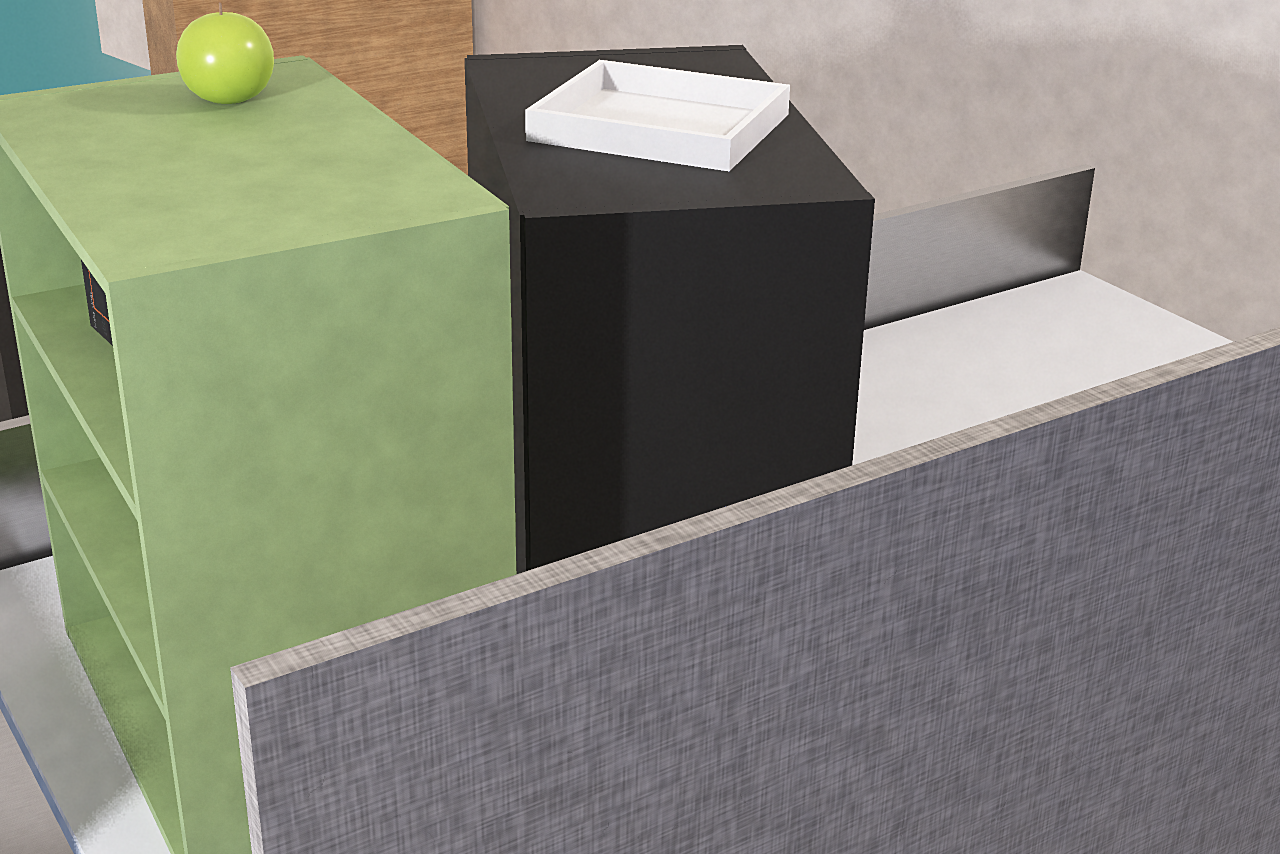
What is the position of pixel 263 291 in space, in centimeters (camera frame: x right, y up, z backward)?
(-27.0, 9.7, -124.8)

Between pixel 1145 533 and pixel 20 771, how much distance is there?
1.387 metres

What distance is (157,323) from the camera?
1.218 meters

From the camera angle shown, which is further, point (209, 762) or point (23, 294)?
point (23, 294)

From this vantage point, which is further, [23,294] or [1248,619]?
[23,294]

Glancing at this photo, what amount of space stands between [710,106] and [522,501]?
434 millimetres

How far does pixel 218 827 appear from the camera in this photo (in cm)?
143.3

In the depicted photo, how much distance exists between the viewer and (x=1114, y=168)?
3.633m

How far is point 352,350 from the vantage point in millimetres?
1305

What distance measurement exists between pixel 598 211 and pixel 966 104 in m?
2.543

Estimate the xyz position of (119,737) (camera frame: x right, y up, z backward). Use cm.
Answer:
(-48.9, -29.2, -163.4)

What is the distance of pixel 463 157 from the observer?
4970 mm

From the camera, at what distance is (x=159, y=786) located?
157.2cm

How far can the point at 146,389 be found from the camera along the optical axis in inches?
48.62

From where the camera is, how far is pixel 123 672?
5.649 feet

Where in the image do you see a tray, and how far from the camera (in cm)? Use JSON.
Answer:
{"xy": [662, 108], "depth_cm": 169.5}

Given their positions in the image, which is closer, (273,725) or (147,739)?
(273,725)

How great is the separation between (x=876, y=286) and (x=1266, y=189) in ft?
4.339
